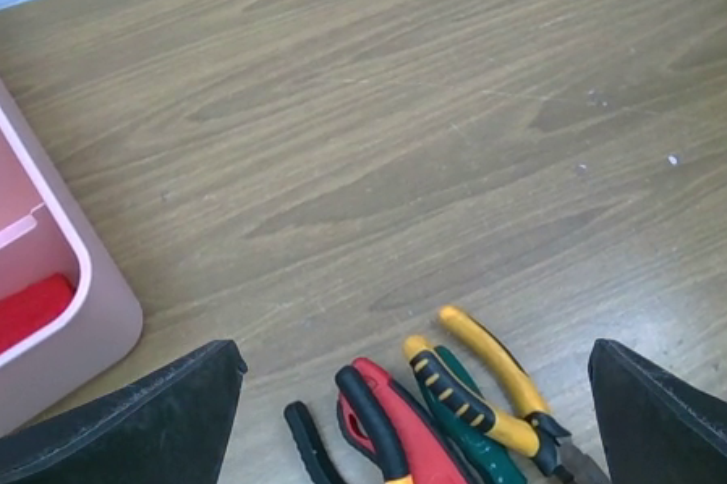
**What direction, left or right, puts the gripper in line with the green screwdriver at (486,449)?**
right

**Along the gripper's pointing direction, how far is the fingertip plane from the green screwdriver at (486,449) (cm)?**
5.5

